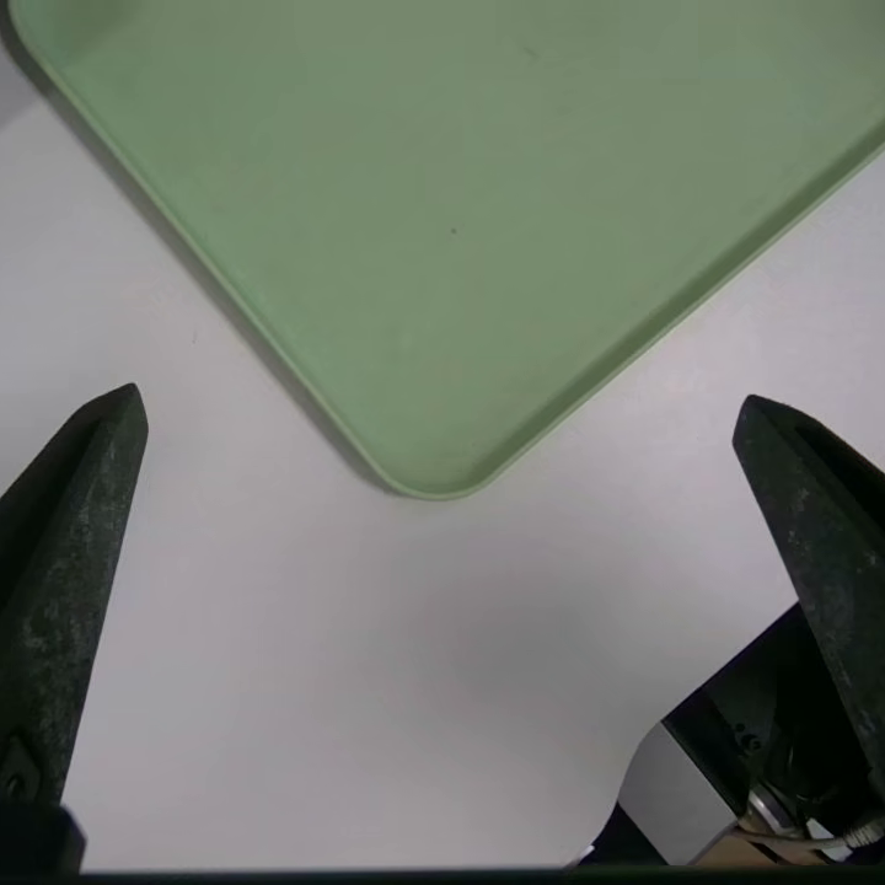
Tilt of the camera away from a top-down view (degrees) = 12°
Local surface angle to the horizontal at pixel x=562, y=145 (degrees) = 0°
